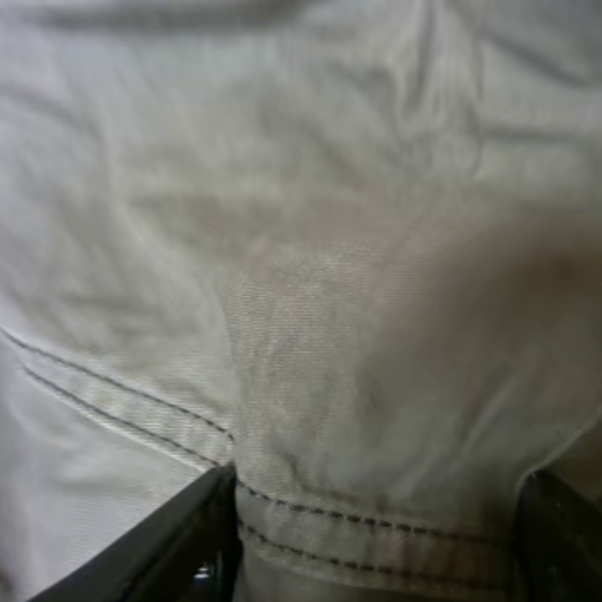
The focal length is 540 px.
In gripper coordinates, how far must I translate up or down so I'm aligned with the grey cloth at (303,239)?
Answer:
36 mm up
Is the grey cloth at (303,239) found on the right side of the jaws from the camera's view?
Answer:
no
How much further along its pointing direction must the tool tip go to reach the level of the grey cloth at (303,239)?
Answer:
34 mm
